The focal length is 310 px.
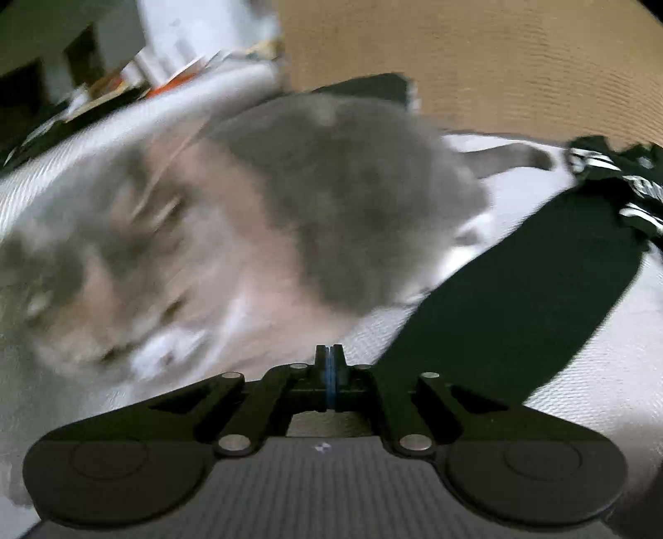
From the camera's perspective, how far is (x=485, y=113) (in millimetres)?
448

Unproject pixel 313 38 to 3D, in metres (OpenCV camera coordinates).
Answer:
(-0.029, -0.447, 0.445)

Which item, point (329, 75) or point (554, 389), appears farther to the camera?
point (329, 75)

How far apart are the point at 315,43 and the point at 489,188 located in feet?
1.35

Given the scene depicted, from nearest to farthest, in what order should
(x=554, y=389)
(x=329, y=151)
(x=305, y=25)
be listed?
(x=554, y=389) < (x=329, y=151) < (x=305, y=25)

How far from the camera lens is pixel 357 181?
0.644ft

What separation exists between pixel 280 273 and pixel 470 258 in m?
0.15

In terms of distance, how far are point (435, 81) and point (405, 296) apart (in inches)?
17.78

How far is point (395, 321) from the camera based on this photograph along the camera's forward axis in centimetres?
20.7

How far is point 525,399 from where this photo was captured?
142 mm

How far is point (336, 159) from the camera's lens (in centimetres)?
19.8

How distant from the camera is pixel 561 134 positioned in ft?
1.35

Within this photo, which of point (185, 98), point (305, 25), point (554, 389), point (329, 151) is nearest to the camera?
point (554, 389)

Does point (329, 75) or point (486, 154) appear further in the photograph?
point (329, 75)

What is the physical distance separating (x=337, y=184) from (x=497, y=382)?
156mm

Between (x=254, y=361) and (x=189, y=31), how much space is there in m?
0.70

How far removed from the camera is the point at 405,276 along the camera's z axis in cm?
20.9

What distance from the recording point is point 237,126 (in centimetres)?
20.4

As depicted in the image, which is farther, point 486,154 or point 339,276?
point 486,154

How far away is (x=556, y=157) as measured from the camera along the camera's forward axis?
39.0 centimetres

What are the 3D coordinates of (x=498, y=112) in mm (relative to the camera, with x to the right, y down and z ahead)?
(304, -302, 440)

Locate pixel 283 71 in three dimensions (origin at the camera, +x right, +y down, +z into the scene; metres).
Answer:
(-0.084, -0.384, 0.473)

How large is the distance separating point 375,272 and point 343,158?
8.0 cm
